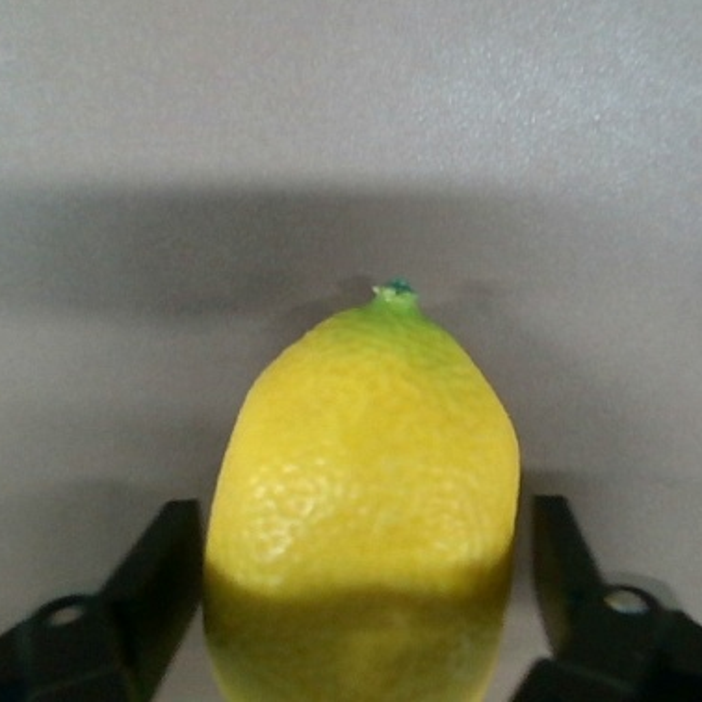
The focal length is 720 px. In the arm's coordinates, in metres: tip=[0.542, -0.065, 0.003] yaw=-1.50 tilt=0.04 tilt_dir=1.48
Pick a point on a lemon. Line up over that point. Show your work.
Lemon: at (359, 554)
Going straight down, the gripper lands at: (367, 520)
Error right in the picture ≈ 0.004 m
Error up in the picture ≈ 0.020 m (measured parallel to the ground, though from here the point appears below the landing spot)
Picture right, in the arm's axes = (cos(yaw), sin(yaw)) = (cos(-1.50), sin(-1.50)) = (0.071, -0.997)
Picture up, in the arm's axes = (-sin(yaw), cos(yaw)) = (0.997, 0.071)
Move = error right · picture right + error up · picture up = 0.004 · (0.071, -0.997) + 0.020 · (0.997, 0.071) = (0.020, -0.003) m
Goal = tip + move = (0.542, -0.065) + (0.020, -0.003) = (0.562, -0.068) m
Distance to move = √(0.020² + (-0.003)²) = 0.02022 m
Lined up before moving (within 0.02 m)? 0.02022 ≥ 0.02, so no
